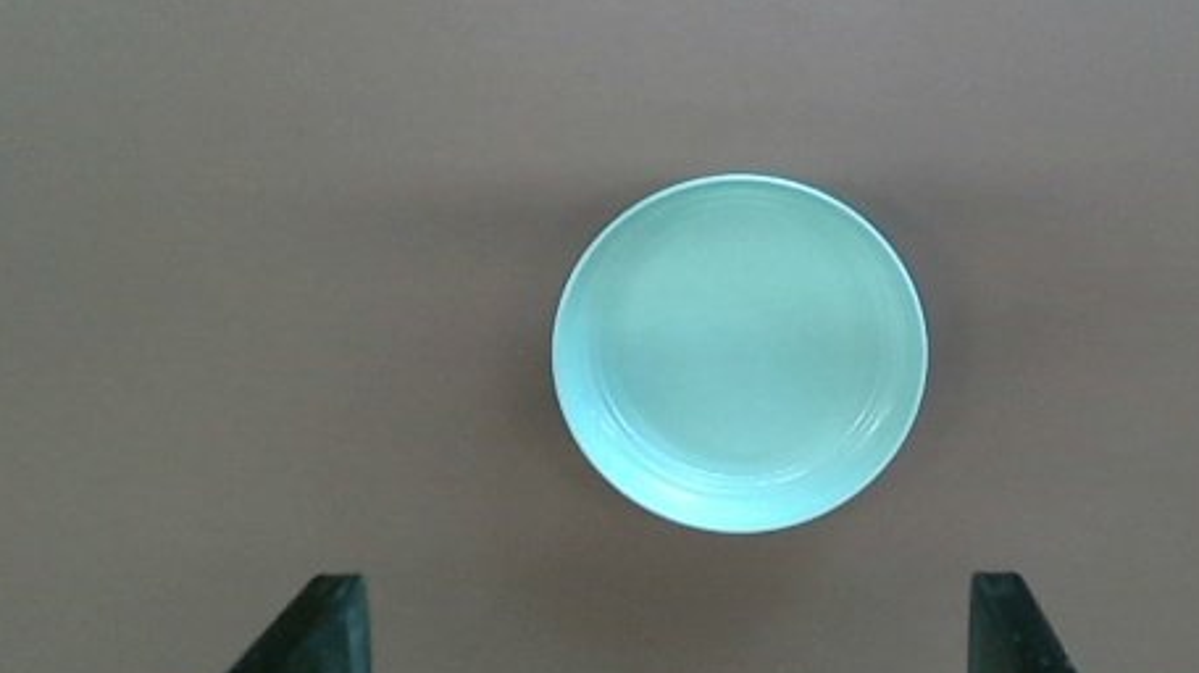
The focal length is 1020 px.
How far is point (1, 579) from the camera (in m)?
0.586
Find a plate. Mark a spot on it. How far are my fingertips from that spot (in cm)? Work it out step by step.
Where the fingertips would meet: pixel (672, 596), depth ≈ 16.4 cm
Plate: pixel (737, 329), depth ≈ 55.7 cm
Forward = object depth - fingertip depth = 55.7 - 16.4 = 39.3 cm
Right of the fingertips ≈ 1.1 cm
Down from the fingertips ≈ 0.2 cm
Total distance = sqrt(forward^2 + right^2 + down^2) = sqrt(39.3^2 + 1.1^2 + 0.2^2) = 39.3 cm
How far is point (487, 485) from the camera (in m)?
0.576
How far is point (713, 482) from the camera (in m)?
0.568
